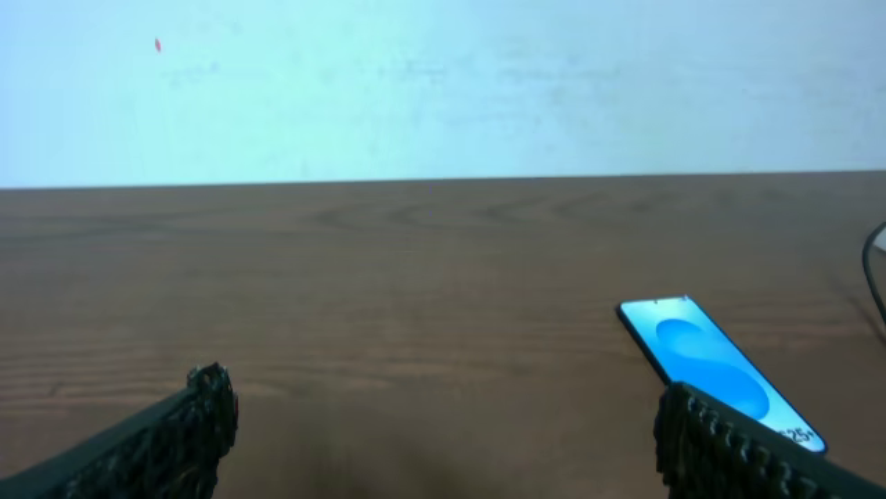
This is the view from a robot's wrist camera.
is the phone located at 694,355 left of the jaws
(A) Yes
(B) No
(B)

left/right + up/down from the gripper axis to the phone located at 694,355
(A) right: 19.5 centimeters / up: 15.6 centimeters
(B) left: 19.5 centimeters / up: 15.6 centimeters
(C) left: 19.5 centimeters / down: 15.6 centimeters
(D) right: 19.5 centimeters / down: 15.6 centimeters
(D)

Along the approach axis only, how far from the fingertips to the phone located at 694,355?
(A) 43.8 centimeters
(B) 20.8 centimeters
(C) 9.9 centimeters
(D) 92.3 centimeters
(B)

